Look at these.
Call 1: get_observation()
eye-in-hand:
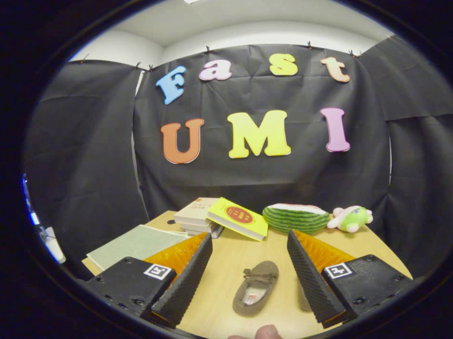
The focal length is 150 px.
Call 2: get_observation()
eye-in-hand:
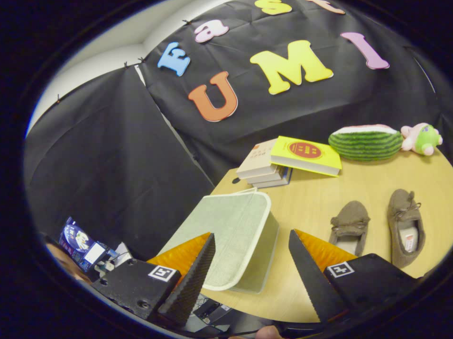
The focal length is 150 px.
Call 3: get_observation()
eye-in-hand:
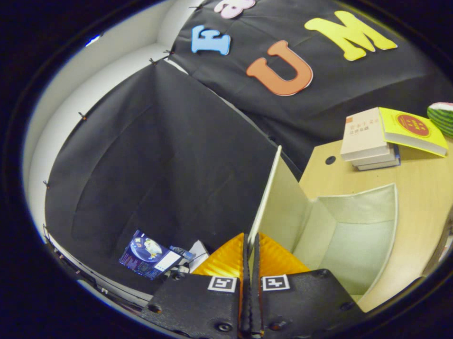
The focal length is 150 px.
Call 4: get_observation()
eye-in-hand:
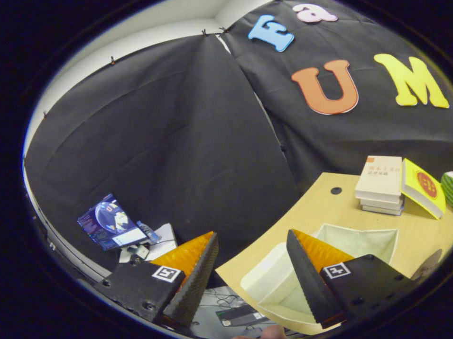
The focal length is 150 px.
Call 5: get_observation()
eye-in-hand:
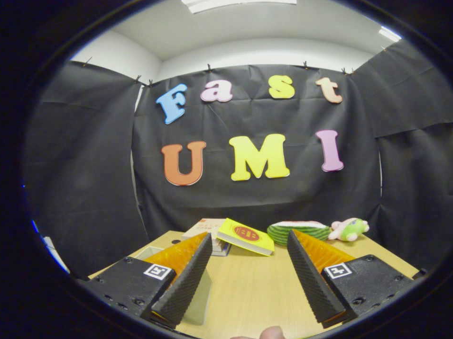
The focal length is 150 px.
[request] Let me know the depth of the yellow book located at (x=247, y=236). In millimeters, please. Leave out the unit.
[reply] 604
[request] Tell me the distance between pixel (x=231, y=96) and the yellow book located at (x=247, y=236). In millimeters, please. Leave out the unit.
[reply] 946
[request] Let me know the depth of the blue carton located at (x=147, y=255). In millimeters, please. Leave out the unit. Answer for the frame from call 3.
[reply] 716
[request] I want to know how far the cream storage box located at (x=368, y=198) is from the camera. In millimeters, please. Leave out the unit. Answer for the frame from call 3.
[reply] 207
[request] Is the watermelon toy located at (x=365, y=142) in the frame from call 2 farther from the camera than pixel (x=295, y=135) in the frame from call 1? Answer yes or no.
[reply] No.
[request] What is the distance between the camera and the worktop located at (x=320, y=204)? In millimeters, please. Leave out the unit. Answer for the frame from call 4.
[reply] 551
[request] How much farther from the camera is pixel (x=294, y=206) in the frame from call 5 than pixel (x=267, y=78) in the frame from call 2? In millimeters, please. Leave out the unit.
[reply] 206
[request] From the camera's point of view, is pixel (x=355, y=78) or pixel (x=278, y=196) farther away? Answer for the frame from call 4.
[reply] pixel (x=278, y=196)
